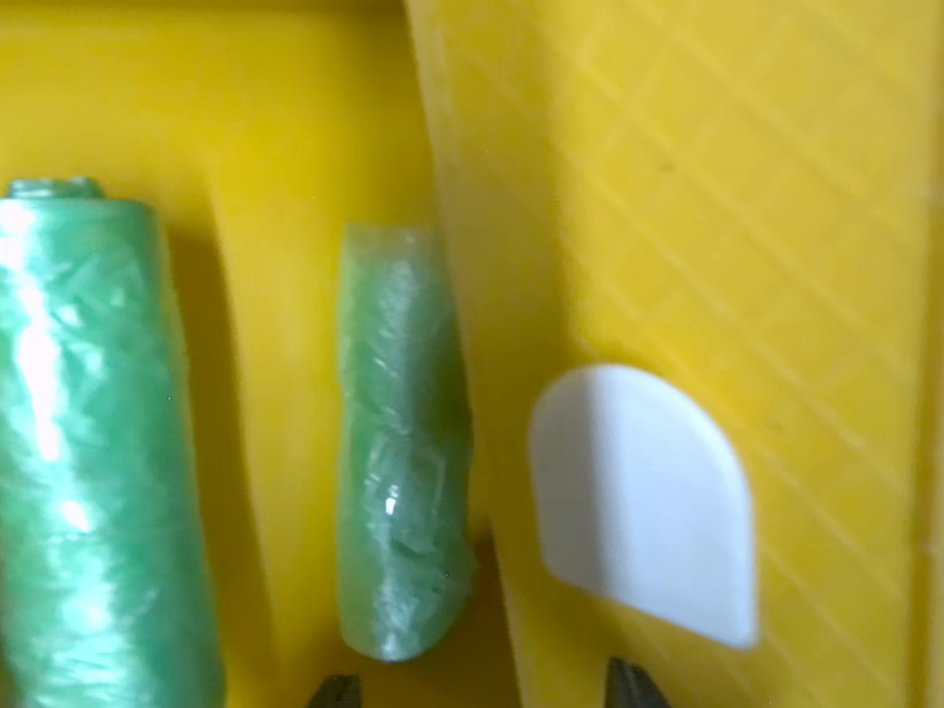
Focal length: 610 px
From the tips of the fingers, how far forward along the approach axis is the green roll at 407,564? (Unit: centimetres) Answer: Around 5.9 cm forward.
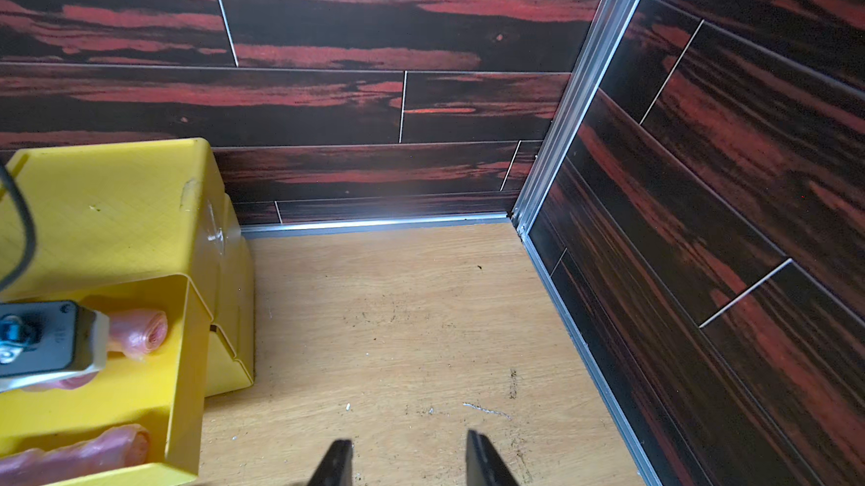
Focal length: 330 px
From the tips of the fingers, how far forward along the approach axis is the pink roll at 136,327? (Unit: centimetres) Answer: Around 16.4 cm forward.
